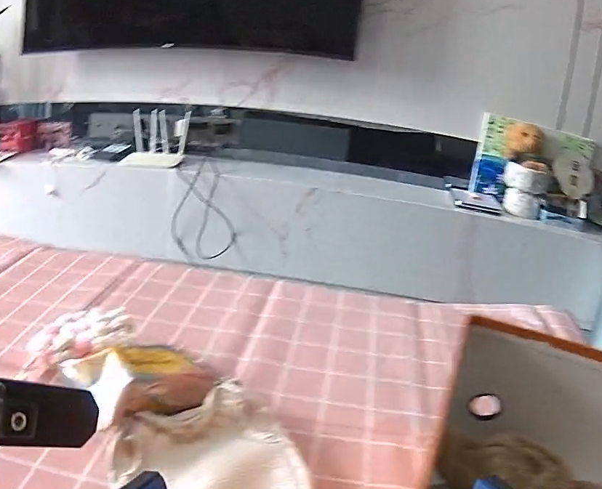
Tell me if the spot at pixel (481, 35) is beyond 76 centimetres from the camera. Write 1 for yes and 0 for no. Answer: 1
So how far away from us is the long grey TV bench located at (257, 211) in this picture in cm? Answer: 166 centimetres
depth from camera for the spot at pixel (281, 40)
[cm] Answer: 164 centimetres
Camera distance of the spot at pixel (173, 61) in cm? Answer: 180 centimetres
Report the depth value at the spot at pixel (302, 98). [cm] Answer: 177 centimetres
